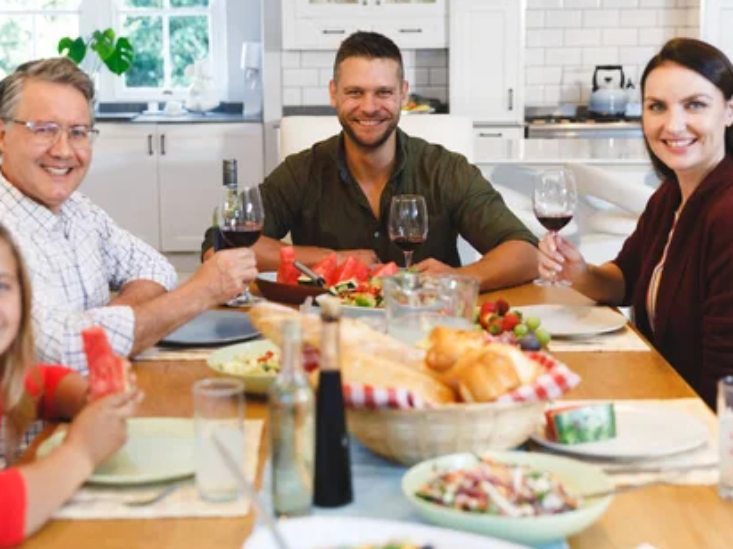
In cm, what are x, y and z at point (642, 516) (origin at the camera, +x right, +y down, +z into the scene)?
(31, 27, 142)

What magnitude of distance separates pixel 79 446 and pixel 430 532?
469 millimetres

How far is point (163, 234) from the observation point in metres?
6.79

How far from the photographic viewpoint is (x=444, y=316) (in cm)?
194

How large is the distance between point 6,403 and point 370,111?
1.68 meters

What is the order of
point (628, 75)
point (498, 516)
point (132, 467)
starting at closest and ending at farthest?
point (498, 516) → point (132, 467) → point (628, 75)

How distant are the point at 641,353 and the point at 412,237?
0.57 meters

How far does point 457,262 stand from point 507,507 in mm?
1911

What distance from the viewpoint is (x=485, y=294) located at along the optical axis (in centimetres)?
277

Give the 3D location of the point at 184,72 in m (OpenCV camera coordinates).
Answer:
(-1.10, -1.23, 7.63)

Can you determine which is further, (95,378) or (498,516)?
(95,378)

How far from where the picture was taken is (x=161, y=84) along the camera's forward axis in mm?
7659

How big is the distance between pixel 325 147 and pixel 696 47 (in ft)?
3.79

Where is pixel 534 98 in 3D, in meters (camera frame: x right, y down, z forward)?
(0.96, -1.00, 7.22)

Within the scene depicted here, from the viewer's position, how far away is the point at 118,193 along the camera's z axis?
266 inches

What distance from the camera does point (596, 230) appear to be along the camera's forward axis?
386cm

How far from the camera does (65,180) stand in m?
2.26

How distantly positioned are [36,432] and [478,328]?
734 mm

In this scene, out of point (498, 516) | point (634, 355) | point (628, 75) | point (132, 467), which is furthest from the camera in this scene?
point (628, 75)

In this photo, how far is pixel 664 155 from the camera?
97.3 inches

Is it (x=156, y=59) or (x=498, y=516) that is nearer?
(x=498, y=516)

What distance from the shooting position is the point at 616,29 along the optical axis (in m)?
7.14

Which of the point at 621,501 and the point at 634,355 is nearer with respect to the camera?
the point at 621,501
